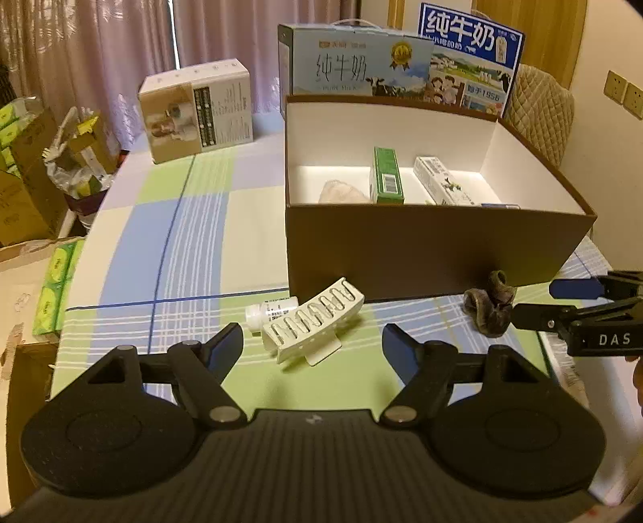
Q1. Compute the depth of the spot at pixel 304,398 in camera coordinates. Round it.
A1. about 23 cm

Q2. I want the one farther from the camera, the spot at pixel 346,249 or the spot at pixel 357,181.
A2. the spot at pixel 357,181

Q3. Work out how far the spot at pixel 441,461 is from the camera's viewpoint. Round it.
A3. about 4 cm

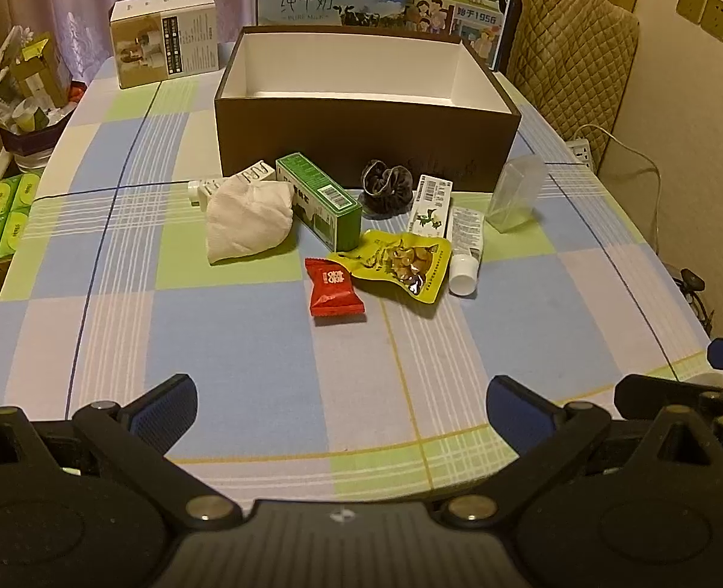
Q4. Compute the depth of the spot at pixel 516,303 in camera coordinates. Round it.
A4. about 44 cm

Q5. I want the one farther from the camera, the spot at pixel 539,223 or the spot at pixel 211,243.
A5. the spot at pixel 539,223

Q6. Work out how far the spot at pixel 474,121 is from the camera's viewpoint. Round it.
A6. about 47 cm

